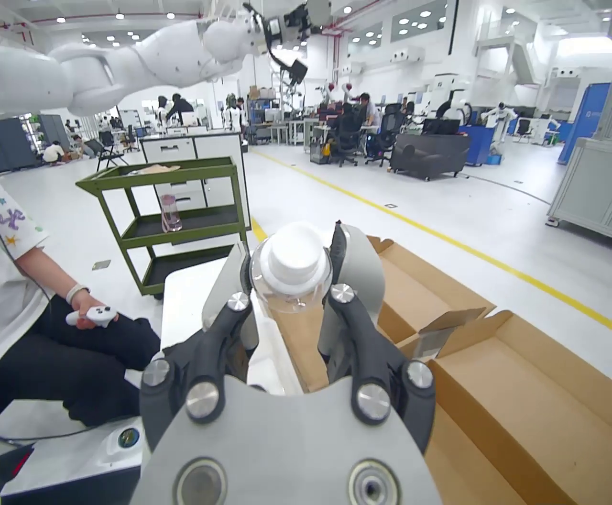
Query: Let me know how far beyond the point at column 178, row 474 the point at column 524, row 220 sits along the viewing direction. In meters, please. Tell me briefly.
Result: Around 2.03 metres deeper.
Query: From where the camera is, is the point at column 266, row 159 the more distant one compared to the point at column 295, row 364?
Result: Yes.
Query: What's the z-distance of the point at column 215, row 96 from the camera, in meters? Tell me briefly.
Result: 5.50 metres or so.
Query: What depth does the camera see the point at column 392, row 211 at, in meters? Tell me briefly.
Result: Roughly 2.36 metres.
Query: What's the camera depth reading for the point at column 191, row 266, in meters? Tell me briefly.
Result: Around 1.50 metres.
